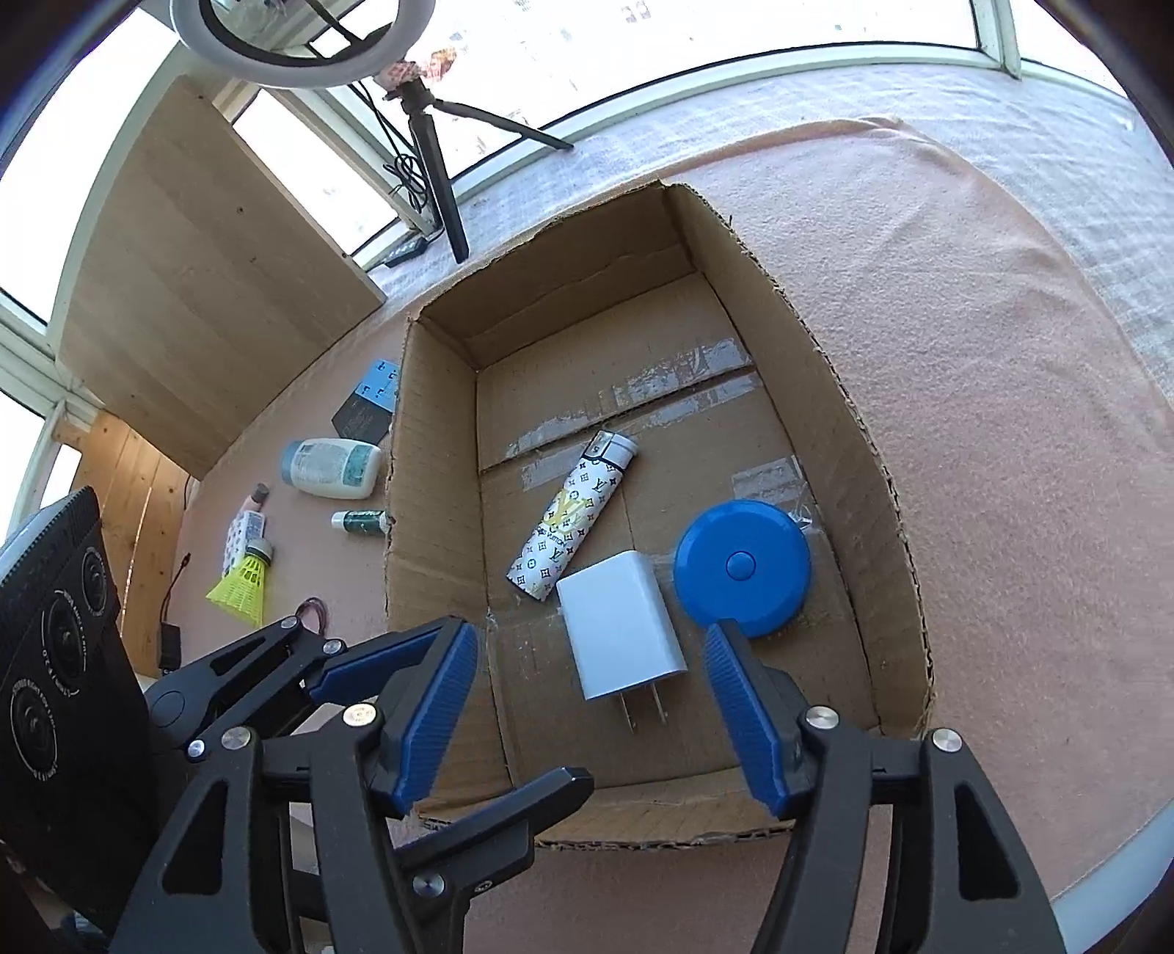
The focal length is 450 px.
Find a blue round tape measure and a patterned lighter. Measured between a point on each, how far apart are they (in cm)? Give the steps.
Blue round tape measure: pixel (742, 569), depth ≈ 14.9 cm
Patterned lighter: pixel (569, 516), depth ≈ 19.7 cm
Difference in the image plane ≈ 6.3 cm
Depth difference = 19.7 - 14.9 = 4.8 cm
Total distance = √(difference in the image plane² + depth difference²) = √(6.3² + 4.8²) = 7.9 cm
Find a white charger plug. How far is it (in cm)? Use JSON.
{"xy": [621, 634], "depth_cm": 15.1}
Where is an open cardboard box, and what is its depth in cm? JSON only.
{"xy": [807, 410], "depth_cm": 14.4}
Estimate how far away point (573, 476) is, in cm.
20.4
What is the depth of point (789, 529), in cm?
14.6
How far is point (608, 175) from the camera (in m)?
0.326
